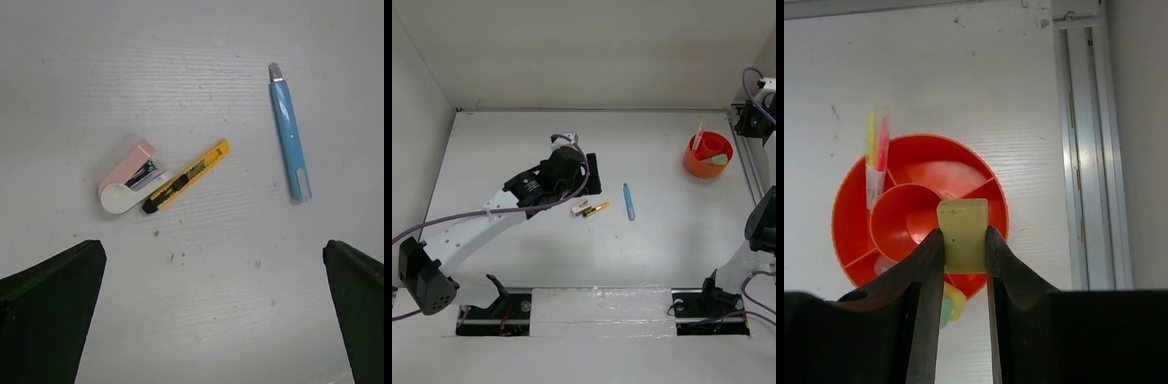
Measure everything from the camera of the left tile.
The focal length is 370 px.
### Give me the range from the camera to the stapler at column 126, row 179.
roughly 31.5 cm

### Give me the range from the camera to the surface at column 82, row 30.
roughly 32.7 cm

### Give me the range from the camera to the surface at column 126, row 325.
roughly 34.0 cm

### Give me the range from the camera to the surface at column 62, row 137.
roughly 32.5 cm

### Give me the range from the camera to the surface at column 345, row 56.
roughly 39.0 cm

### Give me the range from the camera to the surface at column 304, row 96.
roughly 37.9 cm

